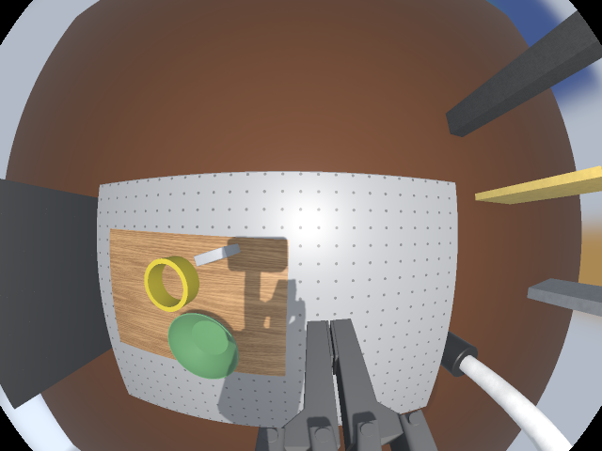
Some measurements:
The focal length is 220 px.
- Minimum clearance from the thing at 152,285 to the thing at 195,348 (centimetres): 1.0
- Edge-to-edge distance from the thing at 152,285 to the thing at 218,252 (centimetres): 4.5
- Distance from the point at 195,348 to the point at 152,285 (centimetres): 14.5
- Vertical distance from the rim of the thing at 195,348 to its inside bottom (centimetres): 4.2
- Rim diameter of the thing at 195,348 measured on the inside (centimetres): 13.2
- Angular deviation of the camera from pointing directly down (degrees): 3
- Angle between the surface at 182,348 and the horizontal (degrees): 55
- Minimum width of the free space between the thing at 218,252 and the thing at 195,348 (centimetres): 8.5
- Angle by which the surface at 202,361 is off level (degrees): 51
